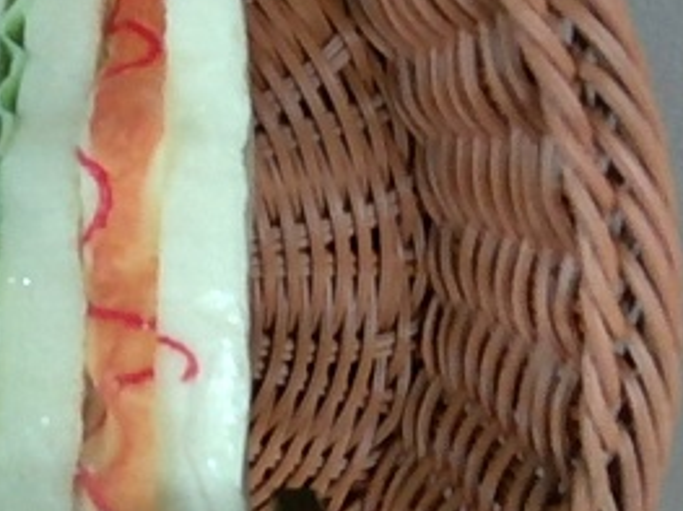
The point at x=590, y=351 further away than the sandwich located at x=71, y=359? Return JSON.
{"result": true}
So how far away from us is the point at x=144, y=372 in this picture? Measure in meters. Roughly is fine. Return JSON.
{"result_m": 0.13}
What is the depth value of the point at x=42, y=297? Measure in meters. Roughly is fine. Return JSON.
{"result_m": 0.13}
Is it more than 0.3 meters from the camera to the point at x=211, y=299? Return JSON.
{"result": false}
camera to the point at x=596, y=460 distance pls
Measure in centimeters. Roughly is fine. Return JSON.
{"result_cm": 18}
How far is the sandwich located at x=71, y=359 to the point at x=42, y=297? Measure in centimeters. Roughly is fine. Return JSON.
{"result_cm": 1}
